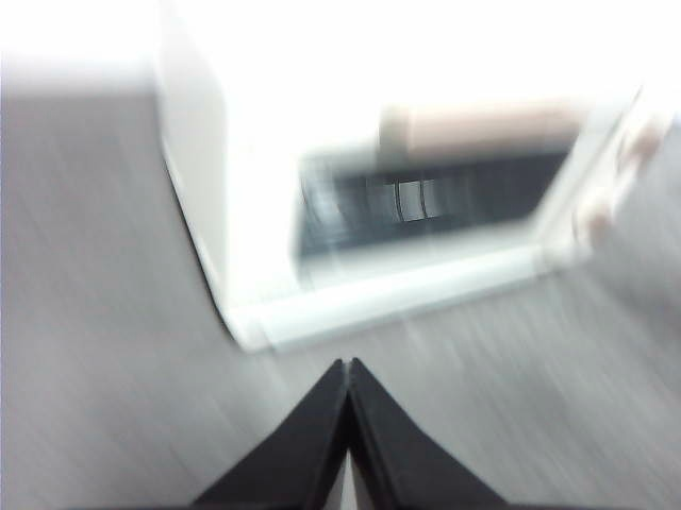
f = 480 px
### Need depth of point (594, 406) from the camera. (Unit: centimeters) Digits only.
38.9

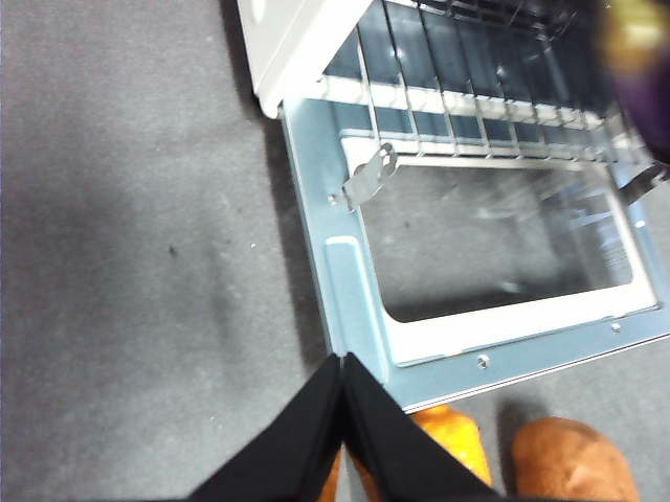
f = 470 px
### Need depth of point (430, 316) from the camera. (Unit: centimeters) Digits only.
29.7

